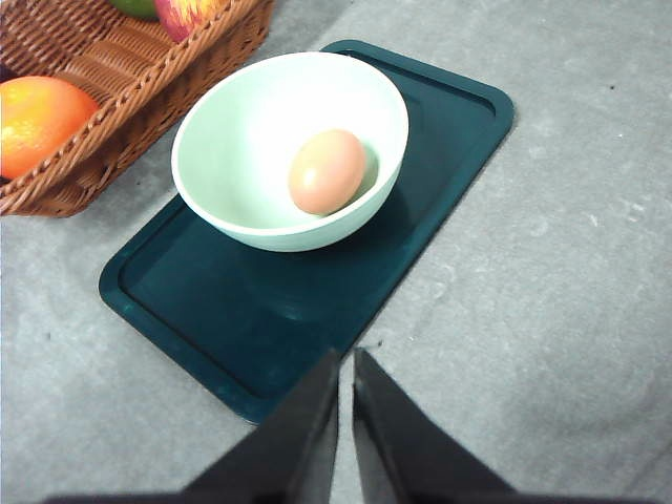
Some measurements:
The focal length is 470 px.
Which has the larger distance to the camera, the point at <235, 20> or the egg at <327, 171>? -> the point at <235, 20>
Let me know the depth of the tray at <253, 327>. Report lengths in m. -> about 0.275 metres
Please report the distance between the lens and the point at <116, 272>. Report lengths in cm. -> about 30.6 centimetres
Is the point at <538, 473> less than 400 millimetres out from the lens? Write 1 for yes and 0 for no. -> 1
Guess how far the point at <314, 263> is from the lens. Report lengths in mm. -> about 290 millimetres
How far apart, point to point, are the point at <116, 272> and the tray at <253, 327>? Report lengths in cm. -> about 10.3 centimetres
